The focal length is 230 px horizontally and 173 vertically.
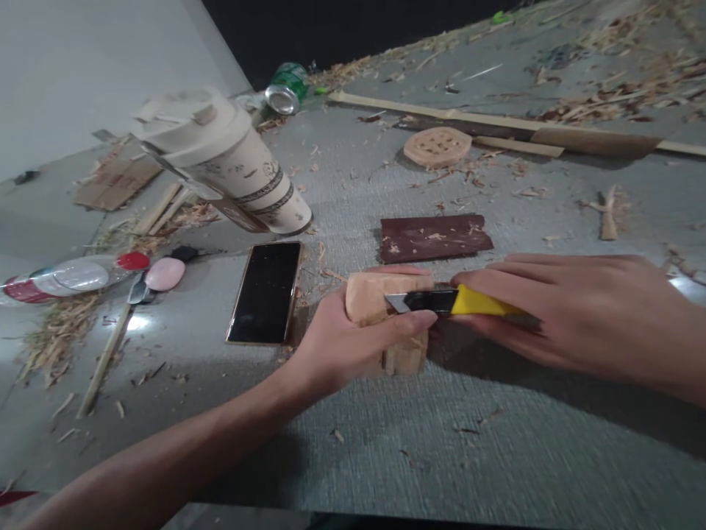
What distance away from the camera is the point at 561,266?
14.4cm

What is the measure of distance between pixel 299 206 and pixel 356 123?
0.883 ft

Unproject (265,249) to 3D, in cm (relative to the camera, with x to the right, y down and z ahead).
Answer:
(-11.7, -2.7, 30.6)

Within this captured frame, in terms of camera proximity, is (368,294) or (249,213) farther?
(249,213)

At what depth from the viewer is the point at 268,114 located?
0.466 m

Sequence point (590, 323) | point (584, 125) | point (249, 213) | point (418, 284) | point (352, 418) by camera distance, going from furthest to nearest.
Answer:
point (584, 125)
point (249, 213)
point (352, 418)
point (418, 284)
point (590, 323)

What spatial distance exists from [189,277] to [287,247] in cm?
16.6

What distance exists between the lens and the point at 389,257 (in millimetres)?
262

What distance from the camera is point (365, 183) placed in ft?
1.091

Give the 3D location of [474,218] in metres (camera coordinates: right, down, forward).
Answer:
(0.135, -0.069, 0.260)

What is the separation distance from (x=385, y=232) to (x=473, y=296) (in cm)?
14.6

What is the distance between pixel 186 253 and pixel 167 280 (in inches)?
2.33

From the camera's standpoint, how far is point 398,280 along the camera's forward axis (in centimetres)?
17.1

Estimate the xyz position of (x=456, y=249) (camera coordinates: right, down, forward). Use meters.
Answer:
(0.108, -0.022, 0.243)

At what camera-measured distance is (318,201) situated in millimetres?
338

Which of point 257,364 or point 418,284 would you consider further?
point 257,364

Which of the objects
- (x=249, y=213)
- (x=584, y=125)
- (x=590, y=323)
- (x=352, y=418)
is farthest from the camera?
(x=584, y=125)

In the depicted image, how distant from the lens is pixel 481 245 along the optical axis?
238 millimetres

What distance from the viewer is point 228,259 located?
12.82 inches

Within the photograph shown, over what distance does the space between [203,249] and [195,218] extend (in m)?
0.092

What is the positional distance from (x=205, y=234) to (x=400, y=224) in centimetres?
30.5

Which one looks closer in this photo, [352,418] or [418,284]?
[418,284]

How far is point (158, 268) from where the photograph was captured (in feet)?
1.046
